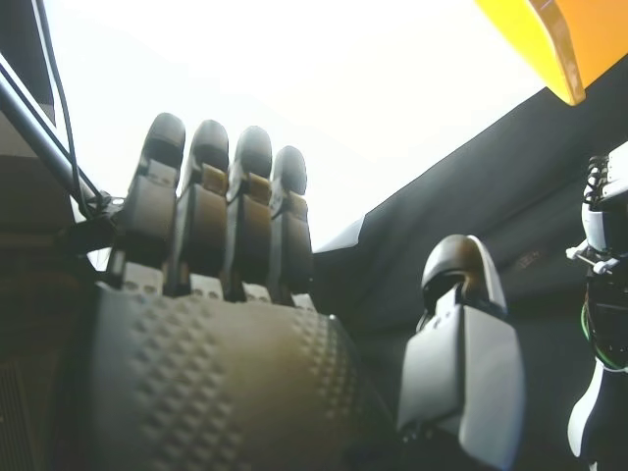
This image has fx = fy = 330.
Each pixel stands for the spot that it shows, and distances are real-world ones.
Operator: Give me the direct distance from point 78,246 to point 56,136.
Robot: 10.1 cm
Operator: Say the depth of point 56,136.
Robot: 28.1 cm
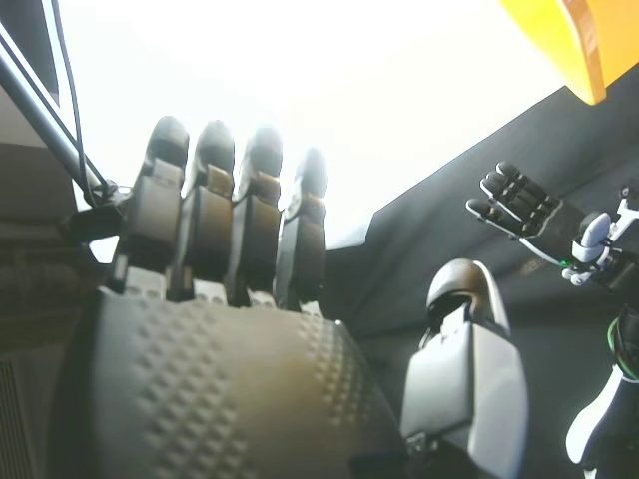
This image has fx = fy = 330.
Operator: Give me the direct distance from point 45,115 to point 9,75.
Robot: 3.3 cm
Operator: Say the depth of point 18,87.
Robot: 24.7 cm
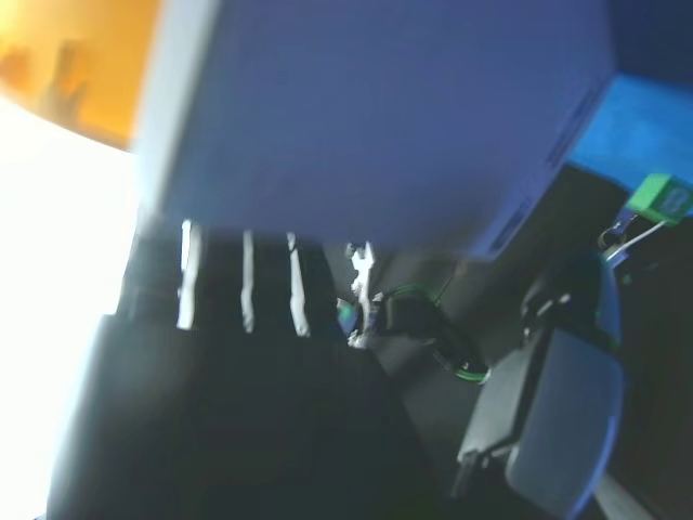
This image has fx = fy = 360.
Operator: Say the depth of point 619,502.
Robot: 48.0 cm
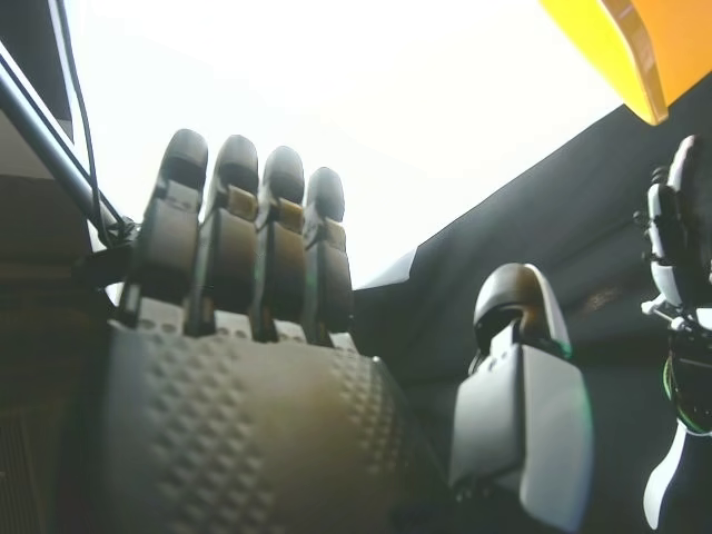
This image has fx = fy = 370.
Operator: Say the depth of point 57,131.
Robot: 27.3 cm
